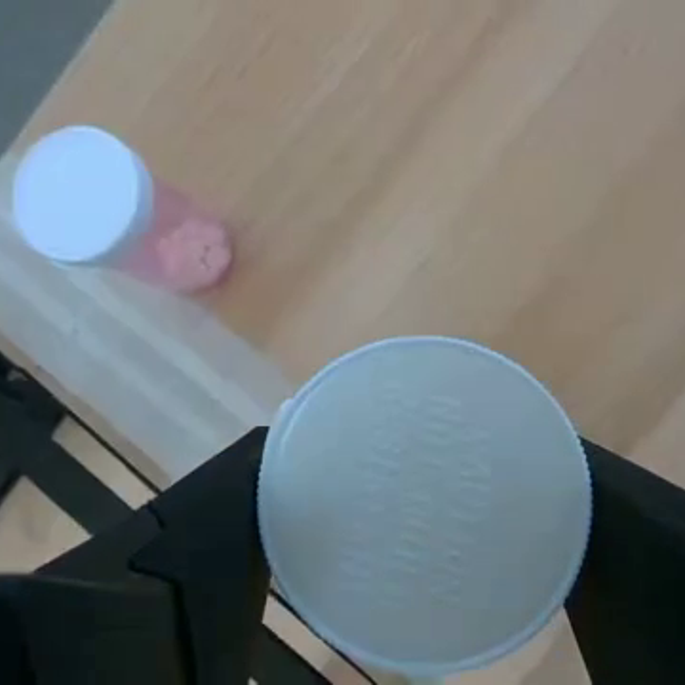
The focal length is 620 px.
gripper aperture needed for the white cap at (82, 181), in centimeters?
2.7
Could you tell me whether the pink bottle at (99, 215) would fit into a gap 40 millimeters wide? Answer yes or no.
yes
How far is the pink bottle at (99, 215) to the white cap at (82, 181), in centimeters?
0.8
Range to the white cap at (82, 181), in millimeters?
116
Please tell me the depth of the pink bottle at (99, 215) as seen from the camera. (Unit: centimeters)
11.5
